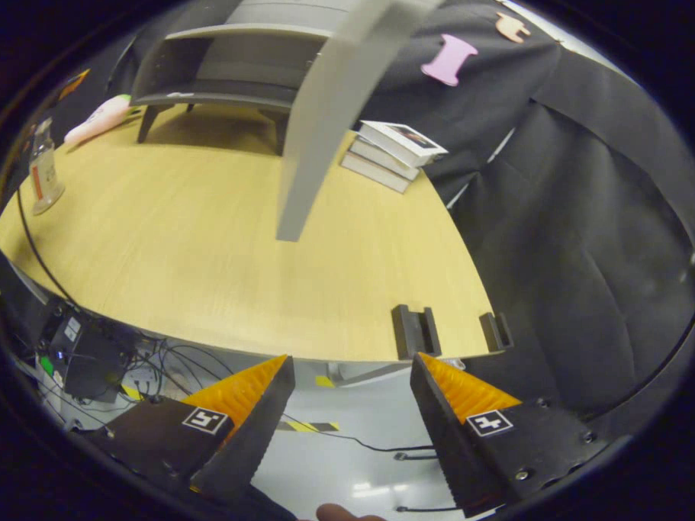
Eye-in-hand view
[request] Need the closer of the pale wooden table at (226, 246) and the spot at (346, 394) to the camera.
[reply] pale wooden table at (226, 246)
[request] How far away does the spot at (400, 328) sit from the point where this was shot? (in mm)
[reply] 258
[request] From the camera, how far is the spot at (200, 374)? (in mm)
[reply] 701
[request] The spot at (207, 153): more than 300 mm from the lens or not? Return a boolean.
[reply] true
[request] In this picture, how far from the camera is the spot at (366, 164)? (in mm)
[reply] 479
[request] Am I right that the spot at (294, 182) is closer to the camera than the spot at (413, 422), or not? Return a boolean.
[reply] true
